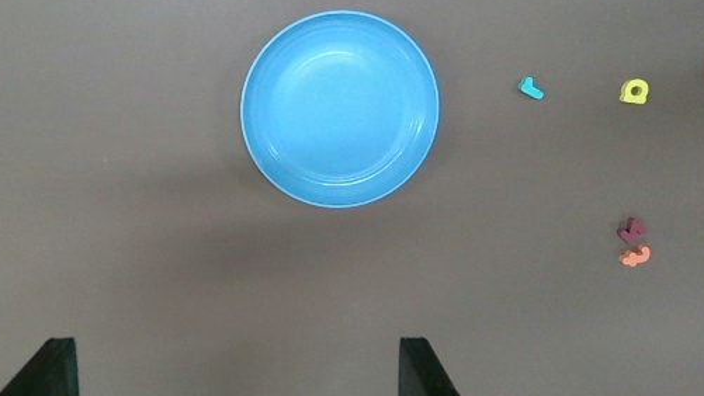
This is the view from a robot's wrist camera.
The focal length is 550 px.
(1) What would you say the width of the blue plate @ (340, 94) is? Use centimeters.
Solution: approximately 19.6cm
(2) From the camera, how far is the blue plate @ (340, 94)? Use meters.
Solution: approximately 0.555m
